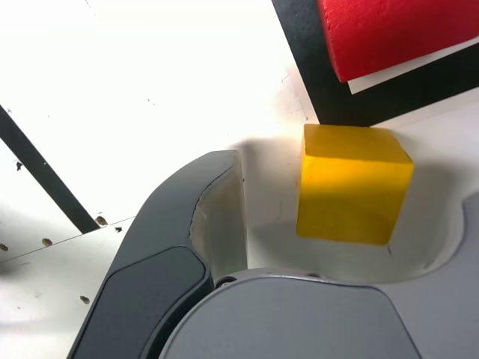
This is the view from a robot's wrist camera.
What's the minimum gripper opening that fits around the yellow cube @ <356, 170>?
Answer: Just about 4.0 centimeters.
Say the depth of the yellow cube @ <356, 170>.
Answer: Approximately 11.0 centimeters.
